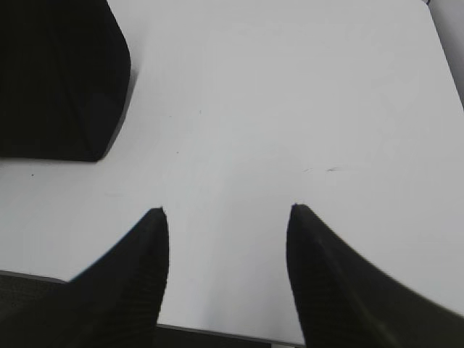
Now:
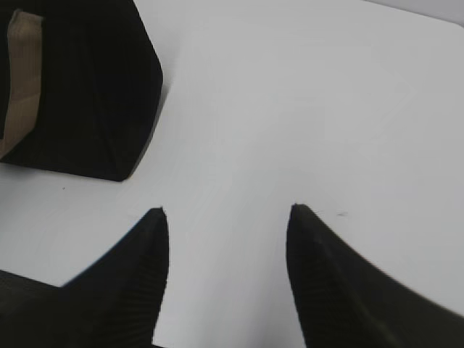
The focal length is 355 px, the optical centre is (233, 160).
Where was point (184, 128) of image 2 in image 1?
[158, 108]
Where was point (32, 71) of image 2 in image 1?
out of view
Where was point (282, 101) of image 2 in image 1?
[256, 75]
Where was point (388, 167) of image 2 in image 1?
[372, 124]
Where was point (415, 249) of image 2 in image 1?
[412, 198]
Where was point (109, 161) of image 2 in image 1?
[78, 138]
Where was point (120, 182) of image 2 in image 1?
[93, 162]
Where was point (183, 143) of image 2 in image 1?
[158, 123]
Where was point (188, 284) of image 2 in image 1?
[178, 260]
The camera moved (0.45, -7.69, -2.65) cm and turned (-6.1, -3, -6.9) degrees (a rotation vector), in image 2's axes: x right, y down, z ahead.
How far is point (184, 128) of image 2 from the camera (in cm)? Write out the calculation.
In image 1: (158, 108)
Lens distortion: small
Without the rotation = (158, 108) rotated by (6.1, 3, 6.9) degrees = (185, 62)
Shift in y = 62 − 128 = -66 px
Pixels from centre = 62 − 160 = -98 px
Depth = (focal length × move down − pixels from centre × move ahead) ÷ shift = (355 × (-7.69) − (-98) × (-2.65)) ÷ (-66) = (-2729.95 − 259.7) ÷ (-66) = -2989.65 ÷ (-66) = 45.3 cm
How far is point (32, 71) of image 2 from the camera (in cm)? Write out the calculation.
In image 1: out of view, so can't triangulate
Depth by eye ≈ 30.6 cm
